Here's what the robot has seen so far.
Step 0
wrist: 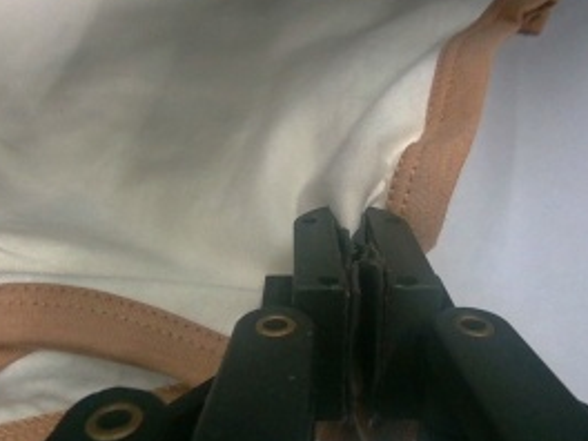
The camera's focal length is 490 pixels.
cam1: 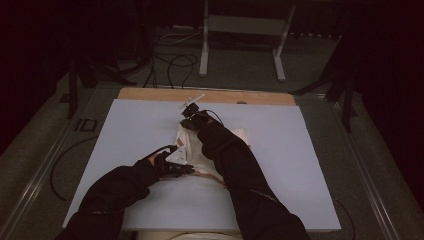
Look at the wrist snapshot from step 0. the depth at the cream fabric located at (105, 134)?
7 inches

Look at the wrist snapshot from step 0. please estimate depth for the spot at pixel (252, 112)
6 inches

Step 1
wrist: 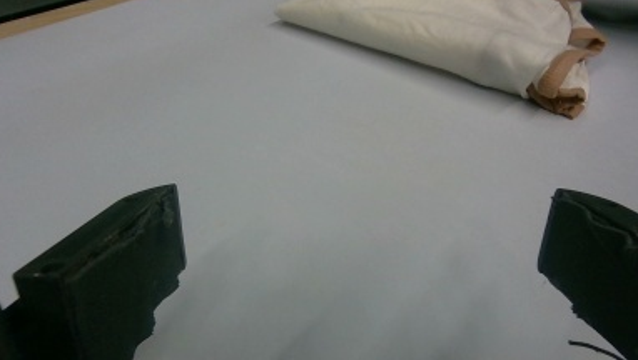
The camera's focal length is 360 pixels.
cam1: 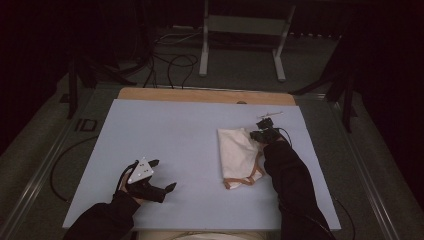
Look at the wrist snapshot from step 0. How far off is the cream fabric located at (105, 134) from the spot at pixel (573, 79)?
6 inches

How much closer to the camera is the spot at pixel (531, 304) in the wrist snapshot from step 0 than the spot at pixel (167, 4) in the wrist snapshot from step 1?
9 inches

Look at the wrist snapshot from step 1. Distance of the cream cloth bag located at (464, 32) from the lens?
9 inches

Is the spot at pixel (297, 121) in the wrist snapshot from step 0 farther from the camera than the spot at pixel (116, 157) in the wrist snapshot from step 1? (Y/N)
N

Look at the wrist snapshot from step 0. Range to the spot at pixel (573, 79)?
6 inches

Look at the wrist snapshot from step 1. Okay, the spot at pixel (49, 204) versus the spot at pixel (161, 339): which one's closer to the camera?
the spot at pixel (161, 339)

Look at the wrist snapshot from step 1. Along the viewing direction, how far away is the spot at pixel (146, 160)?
8 inches

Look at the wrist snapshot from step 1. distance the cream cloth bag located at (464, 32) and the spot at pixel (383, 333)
8 inches

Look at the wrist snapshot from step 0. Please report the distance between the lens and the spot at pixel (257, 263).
5 inches

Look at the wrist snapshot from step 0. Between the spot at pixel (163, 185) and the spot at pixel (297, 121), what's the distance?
2 inches

